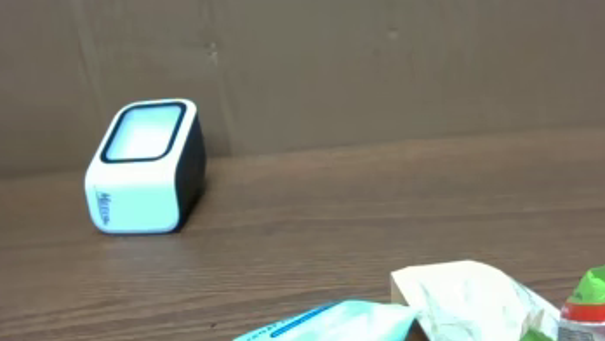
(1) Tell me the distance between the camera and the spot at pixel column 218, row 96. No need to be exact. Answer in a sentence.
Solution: The distance between the lens and the spot at pixel column 218, row 96 is 64cm.
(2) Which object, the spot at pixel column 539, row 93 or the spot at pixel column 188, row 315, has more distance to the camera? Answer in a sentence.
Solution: Measured from the camera, the farther of the spot at pixel column 539, row 93 and the spot at pixel column 188, row 315 is the spot at pixel column 539, row 93.
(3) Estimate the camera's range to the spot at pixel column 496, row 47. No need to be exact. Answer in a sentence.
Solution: From the viewpoint of this photo, the spot at pixel column 496, row 47 is 58cm away.
